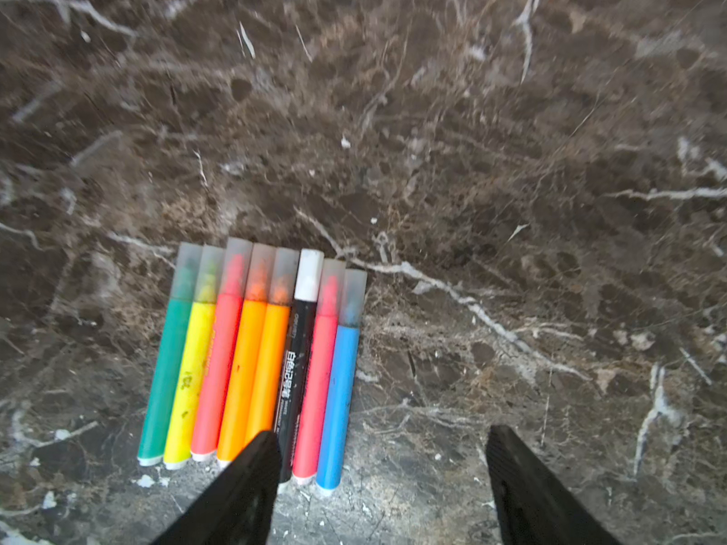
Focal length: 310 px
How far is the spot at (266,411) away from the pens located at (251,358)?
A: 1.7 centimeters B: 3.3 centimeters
B: 3.3 centimeters
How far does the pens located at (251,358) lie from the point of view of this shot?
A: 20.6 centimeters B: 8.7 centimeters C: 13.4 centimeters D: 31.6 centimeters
A: 20.6 centimeters
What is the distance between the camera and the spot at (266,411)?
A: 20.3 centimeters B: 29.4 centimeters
A: 20.3 centimeters
